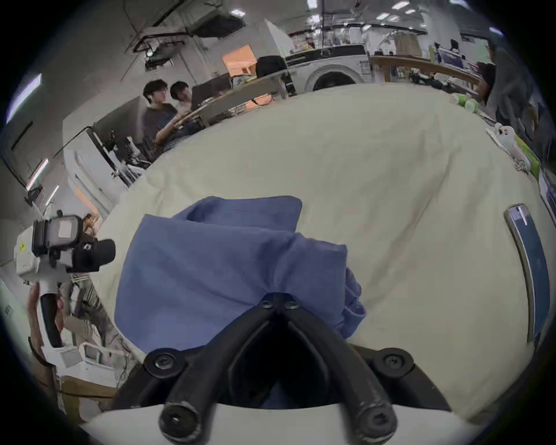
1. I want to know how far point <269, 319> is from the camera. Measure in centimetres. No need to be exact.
11 centimetres
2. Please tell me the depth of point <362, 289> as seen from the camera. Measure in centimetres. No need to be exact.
10 centimetres
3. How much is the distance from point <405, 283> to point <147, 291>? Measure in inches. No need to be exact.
11 inches
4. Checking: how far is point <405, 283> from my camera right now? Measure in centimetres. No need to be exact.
8 centimetres
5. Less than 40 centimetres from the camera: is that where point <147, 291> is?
yes
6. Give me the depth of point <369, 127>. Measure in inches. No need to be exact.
9 inches
